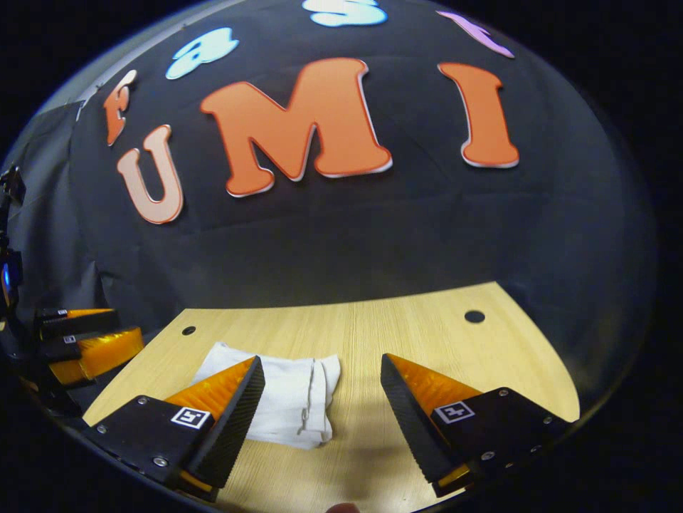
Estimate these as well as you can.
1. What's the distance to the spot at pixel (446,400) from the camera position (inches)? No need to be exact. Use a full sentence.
The distance from the camera to the spot at pixel (446,400) is 3 inches.
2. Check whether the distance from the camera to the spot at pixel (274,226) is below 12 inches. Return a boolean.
False
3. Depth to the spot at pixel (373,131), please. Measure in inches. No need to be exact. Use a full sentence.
From the viewpoint of this photo, the spot at pixel (373,131) is 15 inches away.
